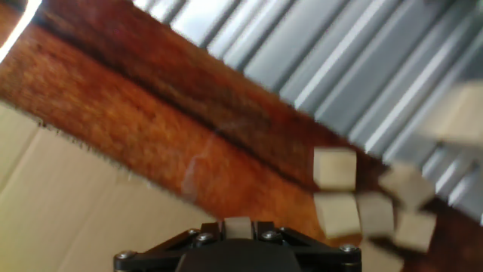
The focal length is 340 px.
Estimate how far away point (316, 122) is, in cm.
32.3
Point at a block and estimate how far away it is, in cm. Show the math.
Position in the image: (334, 159)
Endpoints: (313, 169), (355, 169)
Apparent size = 355 - 313 = 42 px
Physical size ≈ 3.7 cm
Distance from the camera = focal length × physical size / apparent size = 340 × 3.7 / 42 = 30.0 cm
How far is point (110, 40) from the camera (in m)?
0.312
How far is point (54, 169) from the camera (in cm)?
31.2
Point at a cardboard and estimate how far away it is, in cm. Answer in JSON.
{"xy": [79, 215], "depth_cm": 31.5}
